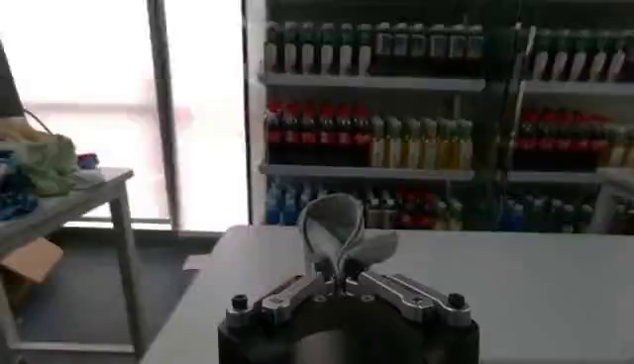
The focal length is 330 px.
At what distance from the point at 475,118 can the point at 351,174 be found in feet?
1.899

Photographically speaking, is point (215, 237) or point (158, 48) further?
point (215, 237)

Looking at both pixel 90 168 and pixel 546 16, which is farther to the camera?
pixel 546 16

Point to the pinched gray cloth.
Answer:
(335, 229)

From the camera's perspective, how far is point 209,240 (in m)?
2.157

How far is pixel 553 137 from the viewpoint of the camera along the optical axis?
52.36 inches

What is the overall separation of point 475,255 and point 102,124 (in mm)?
2185

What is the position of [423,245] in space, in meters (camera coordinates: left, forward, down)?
(-0.183, 0.568, 0.104)

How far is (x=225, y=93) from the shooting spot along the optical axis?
1893 millimetres

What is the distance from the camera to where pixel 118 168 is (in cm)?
101.1

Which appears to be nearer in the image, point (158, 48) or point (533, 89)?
point (533, 89)

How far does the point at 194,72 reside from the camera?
1.864 m

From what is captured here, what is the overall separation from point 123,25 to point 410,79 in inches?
64.08

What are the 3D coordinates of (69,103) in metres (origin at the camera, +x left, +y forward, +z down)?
(1.489, 1.944, -0.498)

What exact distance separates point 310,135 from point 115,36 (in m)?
1.385

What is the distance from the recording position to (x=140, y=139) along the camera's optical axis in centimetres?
199.9

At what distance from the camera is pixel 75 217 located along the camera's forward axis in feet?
2.652

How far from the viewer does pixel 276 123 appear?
133.3 centimetres
